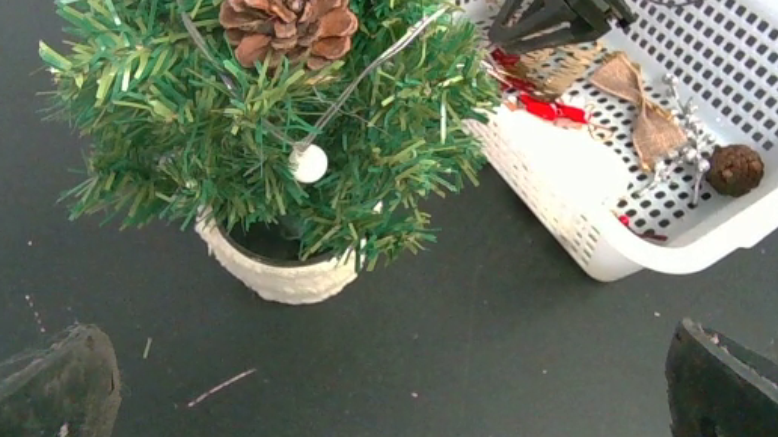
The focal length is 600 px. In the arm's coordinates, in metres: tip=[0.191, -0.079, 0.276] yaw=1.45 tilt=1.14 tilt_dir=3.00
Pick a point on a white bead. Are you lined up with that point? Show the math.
White bead: at (309, 165)
Where the gripper would land if it went straight down: below the image
Offset right in the image ≈ -0.030 m
Offset up in the image ≈ 0.108 m
Image right, in the arm's axes = (cos(yaw), sin(yaw)) = (cos(1.45), sin(1.45)) = (0.121, 0.993)
Image up, in the arm's axes = (-sin(yaw), cos(yaw)) = (-0.993, 0.121)
Move = offset right · image right + offset up · image up = -0.030 · (0.121, 0.993) + 0.108 · (-0.993, 0.121) = (-0.111, -0.017) m
Target = tip + move = (0.191, -0.079) + (-0.111, -0.017) = (0.080, -0.096) m
Length of the move = √((-0.111)² + (-0.017)²) = 0.112 m
Lined up (within 0.02 m)? 0.112 ≥ 0.02, so no
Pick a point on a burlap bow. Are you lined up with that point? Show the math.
Burlap bow: at (658, 136)
Where the gripper would land if it went straight down: below the image
Offset right in the image ≈ 0.214 m
Offset up in the image ≈ 0.275 m
Image right, in the arm's axes = (cos(yaw), sin(yaw)) = (cos(1.45), sin(1.45)) = (0.121, 0.993)
Image up, in the arm's axes = (-sin(yaw), cos(yaw)) = (-0.993, 0.121)
Move = offset right · image right + offset up · image up = 0.214 · (0.121, 0.993) + 0.275 · (-0.993, 0.121) = (-0.247, 0.246) m
Target = tip + move = (0.191, -0.079) + (-0.247, 0.246) = (-0.056, 0.167) m
Length of the move = √((-0.247)² + 0.246²) = 0.349 m
Lined up (within 0.02 m)? 0.349 ≥ 0.02, so no
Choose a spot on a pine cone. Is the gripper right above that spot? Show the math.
Pine cone: at (287, 11)
Where the gripper would land if it went straight down: below the image
Offset right in the image ≈ -0.034 m
Offset up in the image ≈ 0.116 m
Image right, in the arm's axes = (cos(yaw), sin(yaw)) = (cos(1.45), sin(1.45)) = (0.121, 0.993)
Image up, in the arm's axes = (-sin(yaw), cos(yaw)) = (-0.993, 0.121)
Move = offset right · image right + offset up · image up = -0.034 · (0.121, 0.993) + 0.116 · (-0.993, 0.121) = (-0.119, -0.020) m
Target = tip + move = (0.191, -0.079) + (-0.119, -0.020) = (0.072, -0.099) m
Length of the move = √((-0.119)² + (-0.020)²) = 0.121 m
Lined up (within 0.02 m)? 0.121 ≥ 0.02, so no
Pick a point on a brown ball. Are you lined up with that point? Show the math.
Brown ball: at (736, 174)
Where the gripper would land if it went straight down: below the image
Offset right in the image ≈ 0.250 m
Offset up in the image ≈ 0.225 m
Image right, in the arm's axes = (cos(yaw), sin(yaw)) = (cos(1.45), sin(1.45)) = (0.121, 0.993)
Image up, in the arm's axes = (-sin(yaw), cos(yaw)) = (-0.993, 0.121)
Move = offset right · image right + offset up · image up = 0.250 · (0.121, 0.993) + 0.225 · (-0.993, 0.121) = (-0.193, 0.275) m
Target = tip + move = (0.191, -0.079) + (-0.193, 0.275) = (-0.002, 0.196) m
Length of the move = √((-0.193)² + 0.275²) = 0.336 m
Lined up (within 0.02 m)? 0.336 ≥ 0.02, so no
